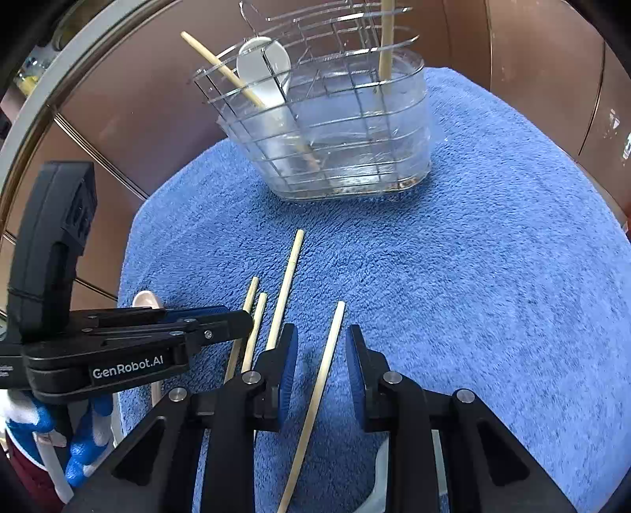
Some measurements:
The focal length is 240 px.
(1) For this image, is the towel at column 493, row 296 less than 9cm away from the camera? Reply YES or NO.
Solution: NO
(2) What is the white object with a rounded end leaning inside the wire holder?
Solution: A spoon
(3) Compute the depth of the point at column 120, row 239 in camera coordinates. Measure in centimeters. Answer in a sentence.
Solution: Along the camera's viewing axis, the point at column 120, row 239 is 33.9cm out.
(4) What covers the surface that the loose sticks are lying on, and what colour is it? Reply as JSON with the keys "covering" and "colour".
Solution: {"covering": "towel", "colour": "blue"}
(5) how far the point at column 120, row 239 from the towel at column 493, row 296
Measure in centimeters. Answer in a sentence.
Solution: The distance of the point at column 120, row 239 from the towel at column 493, row 296 is about 53.3cm.
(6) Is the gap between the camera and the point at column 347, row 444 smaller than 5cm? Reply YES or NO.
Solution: NO
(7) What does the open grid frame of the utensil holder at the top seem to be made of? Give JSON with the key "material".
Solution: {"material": "metal wire"}
